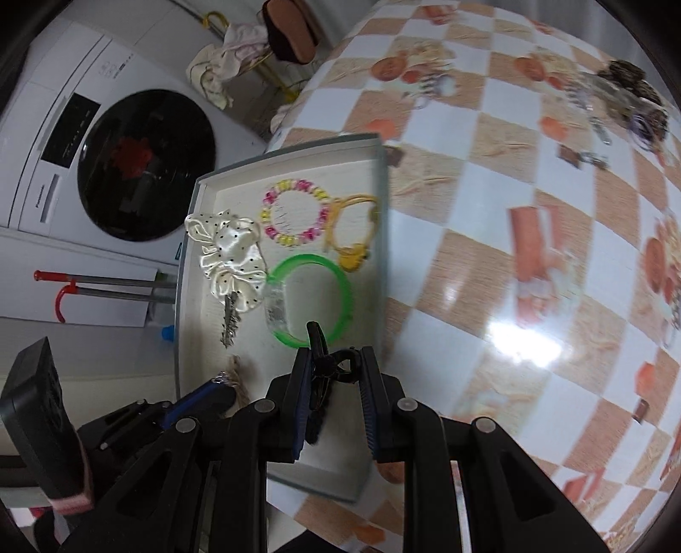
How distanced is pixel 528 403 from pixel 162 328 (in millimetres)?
1090

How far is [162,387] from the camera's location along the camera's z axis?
621mm

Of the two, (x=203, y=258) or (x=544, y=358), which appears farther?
(x=203, y=258)

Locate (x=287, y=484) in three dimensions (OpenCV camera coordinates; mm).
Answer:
(-40, 166, 177)

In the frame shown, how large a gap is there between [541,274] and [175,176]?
928mm

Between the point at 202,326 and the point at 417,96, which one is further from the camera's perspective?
the point at 202,326

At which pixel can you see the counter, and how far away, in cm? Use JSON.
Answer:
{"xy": [489, 204], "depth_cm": 17.2}

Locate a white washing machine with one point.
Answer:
(106, 170)

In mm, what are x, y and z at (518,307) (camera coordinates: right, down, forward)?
(136, 13, 158)

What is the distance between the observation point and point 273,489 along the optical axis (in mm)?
221

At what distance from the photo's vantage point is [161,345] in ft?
2.508

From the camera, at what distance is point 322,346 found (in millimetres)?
133

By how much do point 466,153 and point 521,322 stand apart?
14.5 centimetres

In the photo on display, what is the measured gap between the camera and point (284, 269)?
22.0 cm

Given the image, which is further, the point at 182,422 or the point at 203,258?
the point at 203,258

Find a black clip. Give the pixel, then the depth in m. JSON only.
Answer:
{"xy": [319, 340], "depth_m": 0.131}

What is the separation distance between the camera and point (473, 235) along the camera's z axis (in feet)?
0.579

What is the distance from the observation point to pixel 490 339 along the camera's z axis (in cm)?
16.4

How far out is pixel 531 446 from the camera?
13.5 cm

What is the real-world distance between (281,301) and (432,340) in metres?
0.129
